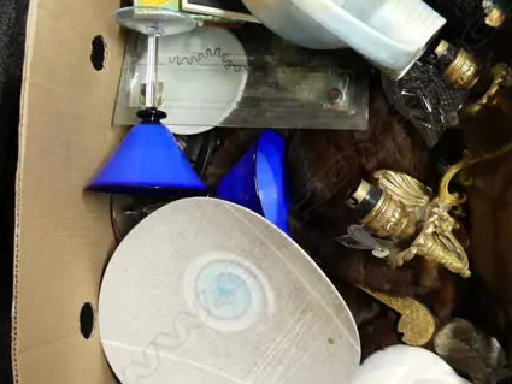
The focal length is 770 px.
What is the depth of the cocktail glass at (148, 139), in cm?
67.0
